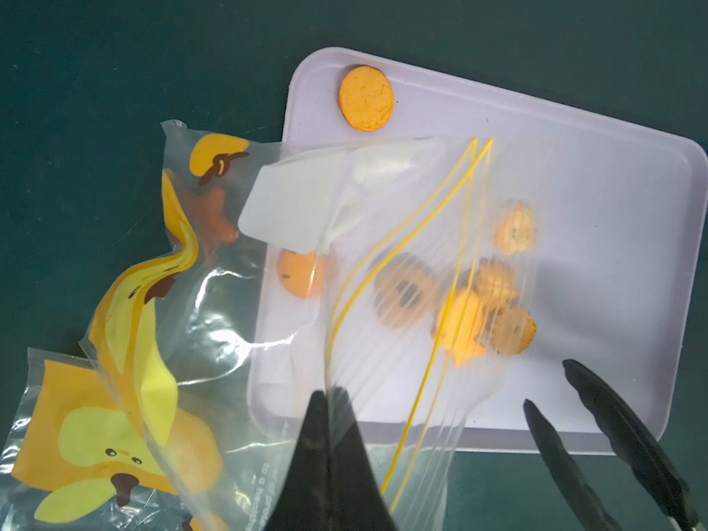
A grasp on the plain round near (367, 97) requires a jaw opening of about 4 cm.
